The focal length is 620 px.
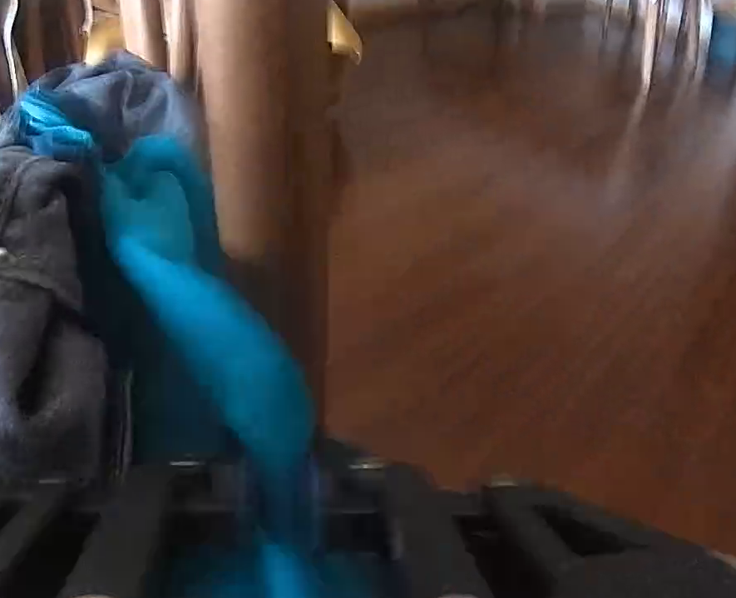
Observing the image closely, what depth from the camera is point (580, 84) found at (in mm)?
2127

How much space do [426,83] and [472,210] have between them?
827mm

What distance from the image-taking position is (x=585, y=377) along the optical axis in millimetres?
973

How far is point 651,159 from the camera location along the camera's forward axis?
1658 millimetres

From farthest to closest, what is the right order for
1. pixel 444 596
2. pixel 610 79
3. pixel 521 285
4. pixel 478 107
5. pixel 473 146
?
pixel 610 79 → pixel 478 107 → pixel 473 146 → pixel 521 285 → pixel 444 596

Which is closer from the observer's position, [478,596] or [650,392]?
[478,596]

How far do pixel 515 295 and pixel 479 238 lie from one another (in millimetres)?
192

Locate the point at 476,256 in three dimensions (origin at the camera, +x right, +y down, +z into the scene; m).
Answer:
(0.217, -0.083, 1.215)

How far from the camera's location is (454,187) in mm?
1427

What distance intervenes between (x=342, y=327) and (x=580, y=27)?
8.623ft

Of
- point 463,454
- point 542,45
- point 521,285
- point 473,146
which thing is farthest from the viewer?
point 542,45

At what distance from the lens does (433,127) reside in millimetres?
1708

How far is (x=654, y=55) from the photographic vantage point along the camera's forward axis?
2053mm

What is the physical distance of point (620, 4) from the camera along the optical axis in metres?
3.012

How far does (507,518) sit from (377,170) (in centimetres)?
143.4

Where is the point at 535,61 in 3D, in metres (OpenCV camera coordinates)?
(0.692, -0.939, 2.298)

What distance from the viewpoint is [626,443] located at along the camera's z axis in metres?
0.866

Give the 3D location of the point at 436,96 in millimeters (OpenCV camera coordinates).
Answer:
(229, -640, 1903)

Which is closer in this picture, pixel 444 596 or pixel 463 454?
pixel 444 596

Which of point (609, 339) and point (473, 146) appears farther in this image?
point (473, 146)

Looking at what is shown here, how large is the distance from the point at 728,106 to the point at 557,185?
1.352 m

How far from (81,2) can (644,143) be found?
1.591 meters

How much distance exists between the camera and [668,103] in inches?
81.93
